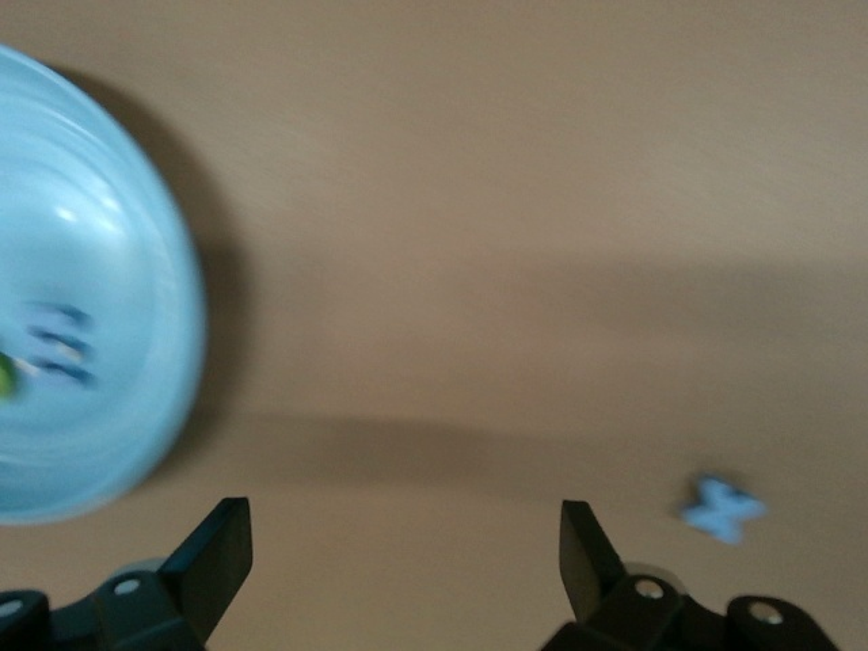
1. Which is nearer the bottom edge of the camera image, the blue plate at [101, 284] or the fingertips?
The fingertips.
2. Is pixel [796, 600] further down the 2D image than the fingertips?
Yes.
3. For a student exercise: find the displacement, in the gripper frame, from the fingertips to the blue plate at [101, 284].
137 millimeters left, 77 millimeters up and 71 millimeters forward.
